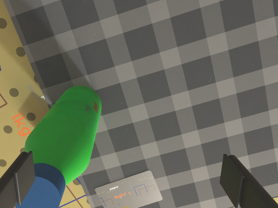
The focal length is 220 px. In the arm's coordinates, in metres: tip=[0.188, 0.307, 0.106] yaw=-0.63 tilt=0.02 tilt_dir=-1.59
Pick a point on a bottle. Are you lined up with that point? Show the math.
Bottle: pixel (62, 145)
Spot straight below the gripper: (122, 82)
Gap right in the picture ~ -0.044 m
Gap up in the picture ~ -0.014 m
Picture right, in the arm's axes = (cos(yaw), sin(yaw)) = (cos(-0.63), sin(-0.63)) = (0.808, -0.589)
Picture up, in the arm's axes = (-sin(yaw), cos(yaw)) = (0.589, 0.808)
Move = gap right * picture right + gap up * picture up = -0.044 * (0.808, -0.589) + (-0.014) * (0.589, 0.808) = (-0.044, 0.015) m
New position = tip + move = (0.188, 0.307) + (-0.044, 0.015) = (0.144, 0.322) m
Length of the move = sqrt((-0.044)**2 + 0.015**2) = 0.046 m
Lined up (within 0.02 m)? 0.046 >= 0.02, so no
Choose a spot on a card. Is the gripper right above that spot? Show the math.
Card: pixel (130, 191)
Spot straight below the gripper: (122, 82)
Gap right in the picture ~ 0.012 m
Gap up in the picture ~ -0.162 m
Picture right, in the arm's axes = (cos(yaw), sin(yaw)) = (cos(-0.63), sin(-0.63)) = (0.808, -0.589)
Picture up, in the arm's axes = (-sin(yaw), cos(yaw)) = (0.589, 0.808)
Move = gap right * picture right + gap up * picture up = 0.012 * (0.808, -0.589) + (-0.162) * (0.589, 0.808) = (-0.086, -0.138) m
New position = tip + move = (0.188, 0.307) + (-0.086, -0.138) = (0.102, 0.169) m
Length of the move = sqrt((-0.086)**2 + (-0.138)**2) = 0.163 m
Lined up (within 0.02 m)? 0.163 >= 0.02, so no
